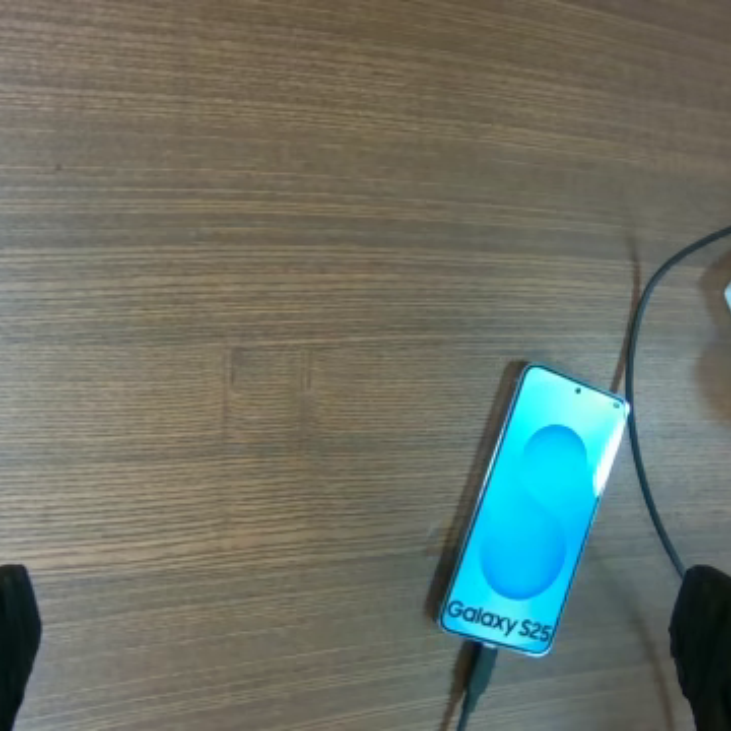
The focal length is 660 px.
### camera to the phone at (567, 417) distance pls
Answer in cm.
The phone at (567, 417) sits about 35.1 cm away.

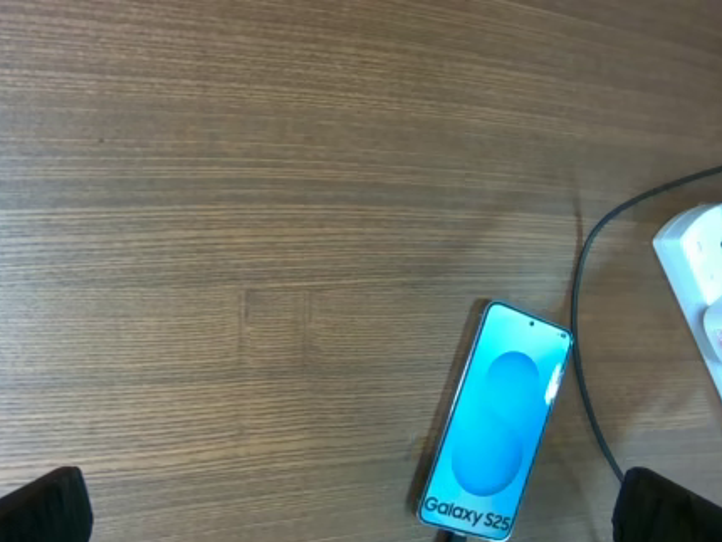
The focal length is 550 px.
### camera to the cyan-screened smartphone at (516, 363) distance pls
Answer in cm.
The cyan-screened smartphone at (516, 363) sits about 35.1 cm away.

